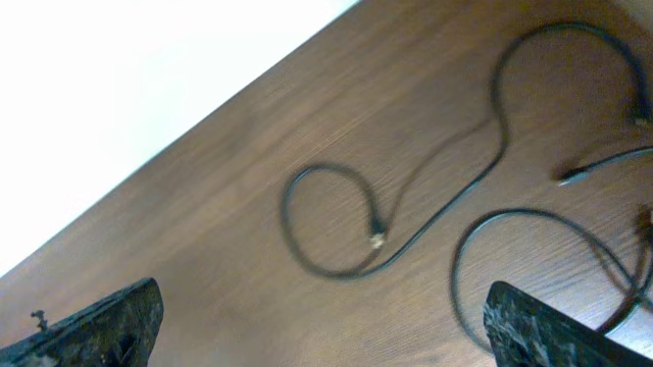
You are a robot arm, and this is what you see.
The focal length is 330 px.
[request] Work out which of point (344, 298) and point (187, 250) is closer to the camera.
[reply] point (344, 298)
[request] camera to point (120, 276) distance pls
Use cm.
[reply] 48.9
[request] Find the distance between point (118, 280) and the camera. Use cm.
[reply] 48.9
[request] Which object, point (134, 291) or point (506, 240), has more distance to the camera?
[reply] point (506, 240)
